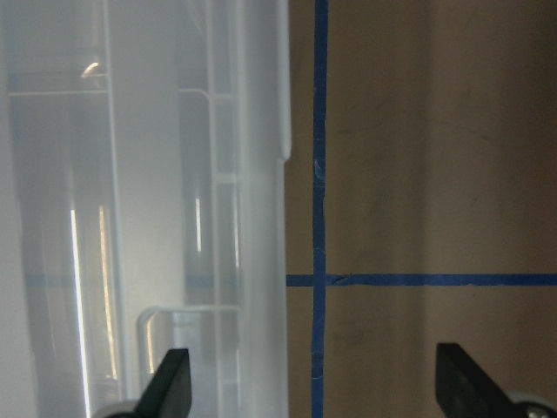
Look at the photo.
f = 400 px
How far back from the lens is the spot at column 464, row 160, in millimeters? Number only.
318
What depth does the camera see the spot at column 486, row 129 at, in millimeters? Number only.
315
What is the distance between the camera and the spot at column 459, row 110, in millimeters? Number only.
314
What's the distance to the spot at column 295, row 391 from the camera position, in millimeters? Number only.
342
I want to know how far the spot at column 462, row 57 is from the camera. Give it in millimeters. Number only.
308
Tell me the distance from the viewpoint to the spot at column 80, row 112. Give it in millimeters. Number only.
312
